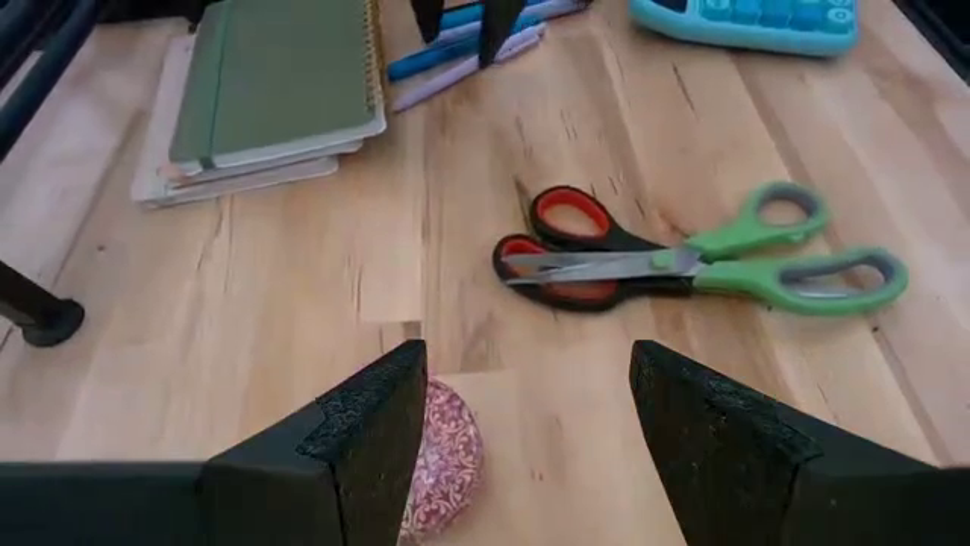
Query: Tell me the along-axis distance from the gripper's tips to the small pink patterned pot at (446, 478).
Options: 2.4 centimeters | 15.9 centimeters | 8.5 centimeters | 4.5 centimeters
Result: 4.5 centimeters
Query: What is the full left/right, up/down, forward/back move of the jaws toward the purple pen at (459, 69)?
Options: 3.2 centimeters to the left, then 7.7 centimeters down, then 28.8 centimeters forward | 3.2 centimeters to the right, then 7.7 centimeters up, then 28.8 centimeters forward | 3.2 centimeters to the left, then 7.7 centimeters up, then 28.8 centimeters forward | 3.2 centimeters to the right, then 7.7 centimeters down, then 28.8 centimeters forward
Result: 3.2 centimeters to the left, then 7.7 centimeters up, then 28.8 centimeters forward
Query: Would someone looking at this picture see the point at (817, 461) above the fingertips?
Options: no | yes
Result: no
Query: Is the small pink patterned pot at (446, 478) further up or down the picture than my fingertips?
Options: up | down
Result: down
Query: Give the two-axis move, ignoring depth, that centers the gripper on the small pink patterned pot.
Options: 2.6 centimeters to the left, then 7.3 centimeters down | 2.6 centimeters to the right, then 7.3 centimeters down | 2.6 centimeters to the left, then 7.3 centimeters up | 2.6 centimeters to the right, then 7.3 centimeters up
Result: 2.6 centimeters to the left, then 7.3 centimeters down
